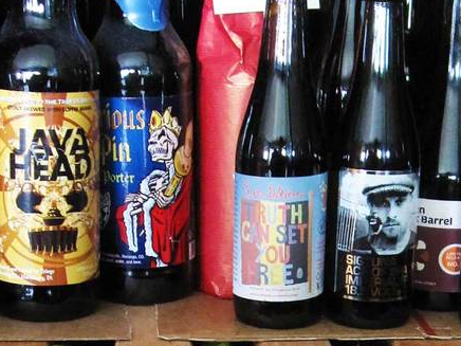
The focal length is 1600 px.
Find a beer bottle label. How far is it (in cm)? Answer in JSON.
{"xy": [43, 184], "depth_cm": 100.7}
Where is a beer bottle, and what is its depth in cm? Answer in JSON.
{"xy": [44, 129], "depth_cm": 99.9}
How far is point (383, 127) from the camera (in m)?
1.060
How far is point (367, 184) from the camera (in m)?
1.036
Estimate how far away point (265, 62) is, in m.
1.042
